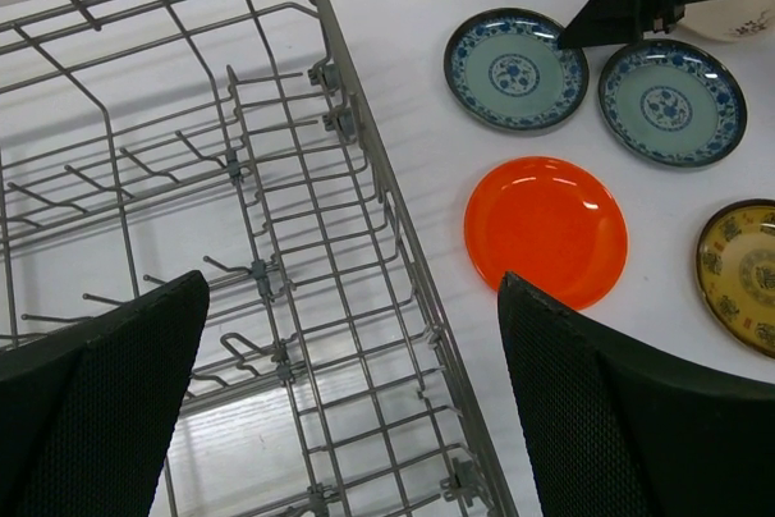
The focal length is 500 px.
(1) In the approach direction, what's the distance between the fingertips and the patterned plate seen at (507, 71)? (in centimeters)
Solution: 38.1 centimetres
(2) How far forward along the approach axis does the orange plate seen at (544, 223) sit relative to the gripper's fingertips? (in centimeters)
Solution: 22.0 centimetres
(3) Give the distance from the end effector fingertips to the dish rack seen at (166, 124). (in centimeters)
Solution: 43.2 centimetres
